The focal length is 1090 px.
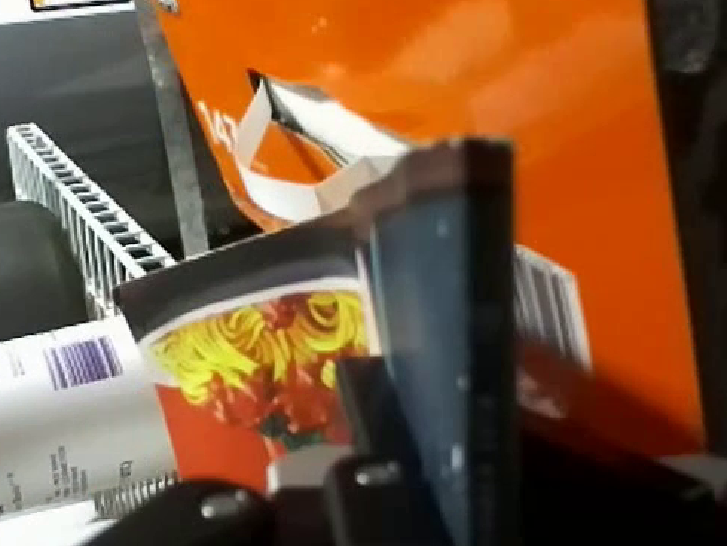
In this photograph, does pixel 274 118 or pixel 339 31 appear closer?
pixel 339 31

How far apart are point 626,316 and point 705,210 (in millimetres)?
29

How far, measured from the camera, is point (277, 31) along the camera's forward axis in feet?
1.008

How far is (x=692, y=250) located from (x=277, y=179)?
0.198 meters

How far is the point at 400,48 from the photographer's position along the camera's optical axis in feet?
0.807

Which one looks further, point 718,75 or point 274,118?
point 274,118

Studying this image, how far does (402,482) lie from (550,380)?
0.134 metres

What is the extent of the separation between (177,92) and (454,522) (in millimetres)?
1154

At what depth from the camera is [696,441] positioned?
215mm

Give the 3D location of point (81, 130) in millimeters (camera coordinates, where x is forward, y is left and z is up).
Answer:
(1228, 325, 165)

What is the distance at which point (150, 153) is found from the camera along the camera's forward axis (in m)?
1.286

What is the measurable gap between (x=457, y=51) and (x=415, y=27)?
0.014 metres

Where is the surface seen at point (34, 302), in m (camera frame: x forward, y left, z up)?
(0.642, 0.199, -0.018)

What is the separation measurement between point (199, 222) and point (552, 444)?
1218mm

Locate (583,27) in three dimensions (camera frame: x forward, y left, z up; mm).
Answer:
(186, -35, 40)

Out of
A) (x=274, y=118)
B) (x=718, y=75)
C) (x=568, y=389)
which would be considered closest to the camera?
(x=718, y=75)

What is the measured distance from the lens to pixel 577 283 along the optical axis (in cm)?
22.7

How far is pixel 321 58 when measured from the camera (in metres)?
0.288

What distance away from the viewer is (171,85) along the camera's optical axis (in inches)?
47.95

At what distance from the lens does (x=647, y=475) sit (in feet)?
0.429

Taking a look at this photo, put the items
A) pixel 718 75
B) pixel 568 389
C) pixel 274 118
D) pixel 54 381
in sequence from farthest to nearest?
pixel 54 381, pixel 274 118, pixel 568 389, pixel 718 75

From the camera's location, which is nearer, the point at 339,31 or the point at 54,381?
the point at 339,31

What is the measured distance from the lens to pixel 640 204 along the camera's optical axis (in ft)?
0.643
